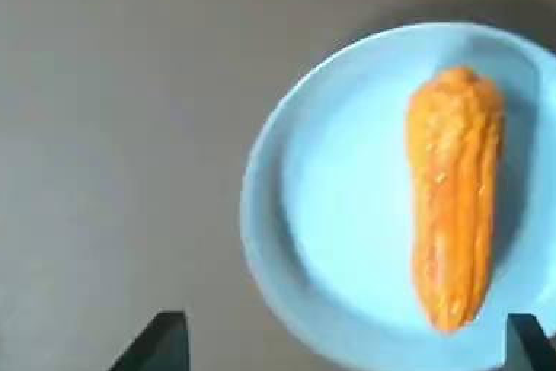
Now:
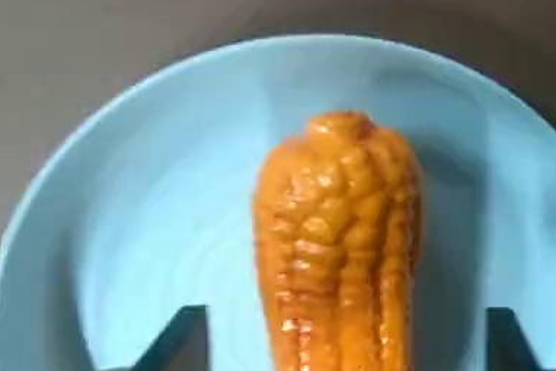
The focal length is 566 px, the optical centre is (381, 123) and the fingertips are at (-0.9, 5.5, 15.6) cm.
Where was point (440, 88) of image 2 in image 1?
[512, 53]
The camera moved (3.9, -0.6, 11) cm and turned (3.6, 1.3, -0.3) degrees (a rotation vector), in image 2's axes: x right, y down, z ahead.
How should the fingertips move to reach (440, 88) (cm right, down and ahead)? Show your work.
In image 1: (512, 53)
Lens distortion: small
Without the rotation = (512, 53) rotated by (-3.6, -1.3, 0.3) degrees = (498, 90)
Shift in x = 498 − 440 = 58 px
Pixels from centre = 498 − 381 = 117 px
Depth = (focal length × move right − pixels from centre × move ahead) / shift = (566 × 3.9 − 117 × 11) / 58 = (2207.4 − 1287) / 58 = 920.4 / 58 = 15.9 cm
Right of the camera = (x − centre x) × depth / focal length = (440 − 381) × 15.9 / 566 = 1.7 cm
Down from the camera = (y − centre y) × depth / focal length = (88 − 123) × 15.9 / 566 = -1.0 cm
From the fingertips = (right, down, depth) − fingertips = (1.7, -1.0, 15.9) − (-0.9, 5.5, 15.6) = (2.6, -6.5, 0.3) cm
Would the fingertips close on that exact spot? no
